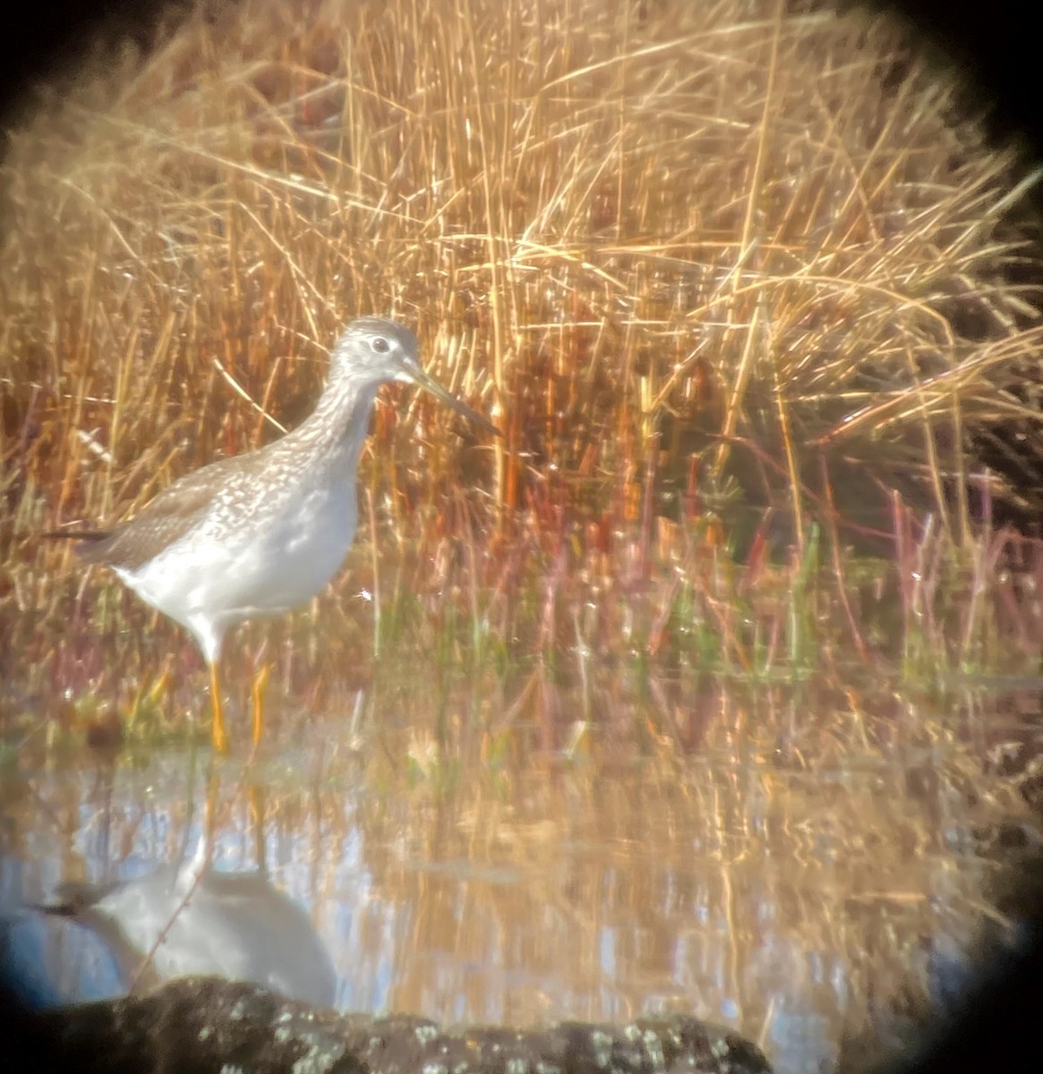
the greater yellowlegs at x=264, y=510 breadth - 8.1 cm
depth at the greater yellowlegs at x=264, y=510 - 101.8 cm
